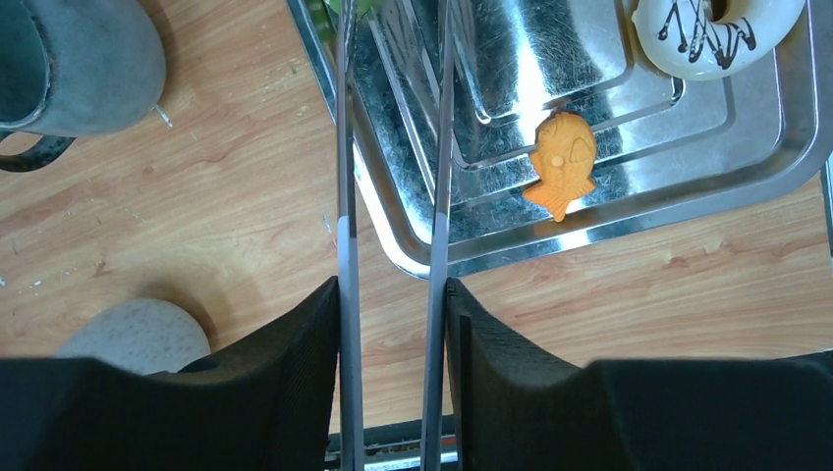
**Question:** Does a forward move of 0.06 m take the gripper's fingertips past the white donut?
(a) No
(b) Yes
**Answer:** a

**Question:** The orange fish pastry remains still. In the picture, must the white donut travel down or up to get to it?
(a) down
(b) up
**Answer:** a

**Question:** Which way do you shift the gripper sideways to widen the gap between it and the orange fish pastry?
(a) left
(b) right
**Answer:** a

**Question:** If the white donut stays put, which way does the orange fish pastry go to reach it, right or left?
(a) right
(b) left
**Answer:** a

